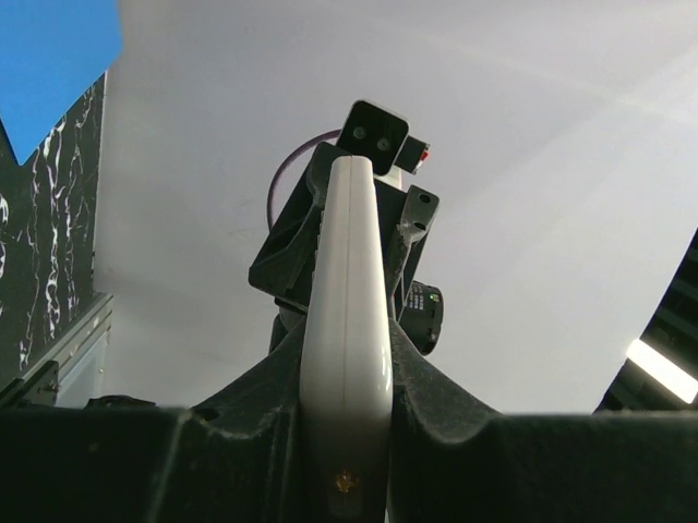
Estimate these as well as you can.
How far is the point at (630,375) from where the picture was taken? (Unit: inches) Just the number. 95.6
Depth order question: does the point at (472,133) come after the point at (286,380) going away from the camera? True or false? true
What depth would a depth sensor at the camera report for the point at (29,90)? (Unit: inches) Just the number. 16.9
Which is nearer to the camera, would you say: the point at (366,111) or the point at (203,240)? point at (366,111)
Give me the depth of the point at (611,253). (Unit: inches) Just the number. 31.4
